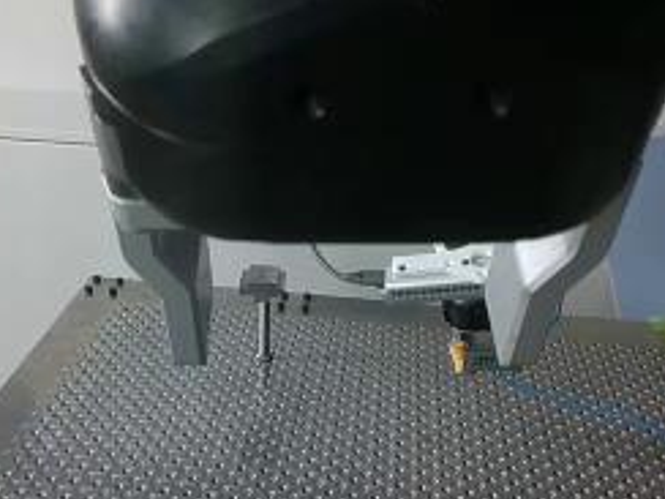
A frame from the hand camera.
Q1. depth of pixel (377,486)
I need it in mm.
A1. 713 millimeters.

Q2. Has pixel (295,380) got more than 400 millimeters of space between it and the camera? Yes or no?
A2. Yes.

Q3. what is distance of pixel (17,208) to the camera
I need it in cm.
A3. 152 centimeters.

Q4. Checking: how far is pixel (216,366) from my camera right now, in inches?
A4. 34 inches.

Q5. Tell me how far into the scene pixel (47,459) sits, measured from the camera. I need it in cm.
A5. 72 centimeters.

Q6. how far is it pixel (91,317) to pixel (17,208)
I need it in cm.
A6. 66 centimeters.

